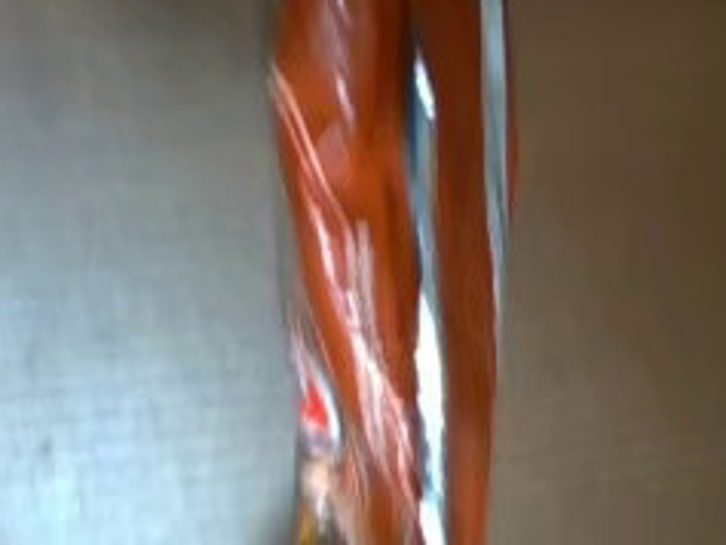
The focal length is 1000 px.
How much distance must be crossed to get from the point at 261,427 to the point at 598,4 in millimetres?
98

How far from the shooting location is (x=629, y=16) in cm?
17.3

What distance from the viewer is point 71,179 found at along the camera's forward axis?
16.3cm

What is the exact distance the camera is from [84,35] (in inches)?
6.11

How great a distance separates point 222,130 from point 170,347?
1.57 inches

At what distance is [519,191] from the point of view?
18.1cm

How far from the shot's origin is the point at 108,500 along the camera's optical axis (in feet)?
0.610

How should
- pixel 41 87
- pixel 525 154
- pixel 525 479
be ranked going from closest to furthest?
pixel 41 87 < pixel 525 154 < pixel 525 479

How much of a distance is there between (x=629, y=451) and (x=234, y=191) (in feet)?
0.332

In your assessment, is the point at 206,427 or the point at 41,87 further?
the point at 206,427

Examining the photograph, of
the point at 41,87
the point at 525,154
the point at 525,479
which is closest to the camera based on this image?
the point at 41,87

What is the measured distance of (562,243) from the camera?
0.611 feet

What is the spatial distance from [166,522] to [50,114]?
7.9 cm

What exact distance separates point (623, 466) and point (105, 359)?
0.109m

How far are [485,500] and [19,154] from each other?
110 mm

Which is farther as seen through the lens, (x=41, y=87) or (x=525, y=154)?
(x=525, y=154)

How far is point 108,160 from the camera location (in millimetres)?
163

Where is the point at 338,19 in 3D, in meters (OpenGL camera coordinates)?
(-0.003, 0.037, -0.147)

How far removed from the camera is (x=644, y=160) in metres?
0.184

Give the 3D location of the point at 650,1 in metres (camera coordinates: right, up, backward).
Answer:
(0.051, 0.048, -0.172)

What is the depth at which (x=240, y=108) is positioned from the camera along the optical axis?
164mm

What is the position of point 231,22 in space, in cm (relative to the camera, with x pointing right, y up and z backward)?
(-2.1, 4.0, -15.9)
